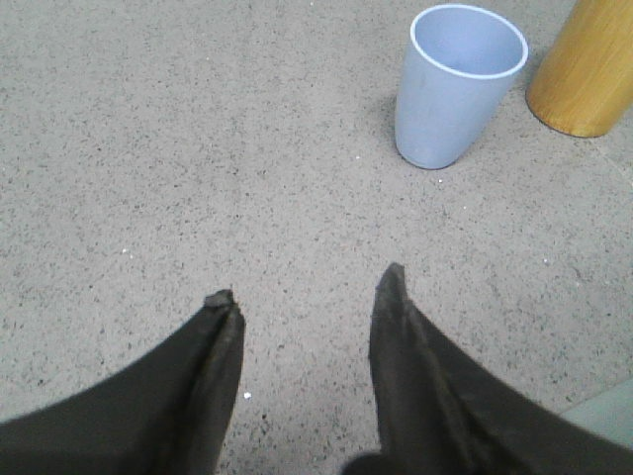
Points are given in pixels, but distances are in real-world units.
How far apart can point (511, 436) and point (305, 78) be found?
41.4 centimetres

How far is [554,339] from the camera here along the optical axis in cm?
31.8

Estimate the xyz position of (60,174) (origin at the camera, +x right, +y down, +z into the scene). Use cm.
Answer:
(-19.1, -3.0, 36.5)

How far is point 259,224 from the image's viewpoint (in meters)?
0.35

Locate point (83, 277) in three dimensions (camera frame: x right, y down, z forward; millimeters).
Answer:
(-152, 40, 318)

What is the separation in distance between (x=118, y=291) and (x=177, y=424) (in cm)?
26.4

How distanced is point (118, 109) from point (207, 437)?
0.37m

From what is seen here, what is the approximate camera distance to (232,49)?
1.518 ft

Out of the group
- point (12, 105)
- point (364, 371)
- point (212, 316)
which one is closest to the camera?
point (212, 316)

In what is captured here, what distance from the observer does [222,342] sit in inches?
3.89

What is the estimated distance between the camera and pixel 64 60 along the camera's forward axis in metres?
0.44

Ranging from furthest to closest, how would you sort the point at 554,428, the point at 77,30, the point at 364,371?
the point at 77,30, the point at 364,371, the point at 554,428

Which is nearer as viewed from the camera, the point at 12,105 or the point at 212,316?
the point at 212,316

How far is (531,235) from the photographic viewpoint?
0.36 metres

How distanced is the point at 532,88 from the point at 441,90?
172 millimetres

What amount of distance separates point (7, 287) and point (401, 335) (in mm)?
299

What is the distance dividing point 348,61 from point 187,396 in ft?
1.41

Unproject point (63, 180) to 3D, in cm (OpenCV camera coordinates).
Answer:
(-18.7, -2.6, 36.1)

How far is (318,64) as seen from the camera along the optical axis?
46.0 centimetres

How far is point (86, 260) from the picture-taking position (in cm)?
32.6

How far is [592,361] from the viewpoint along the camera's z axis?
0.31 m

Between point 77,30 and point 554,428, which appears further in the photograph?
point 77,30

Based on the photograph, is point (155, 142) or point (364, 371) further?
point (155, 142)
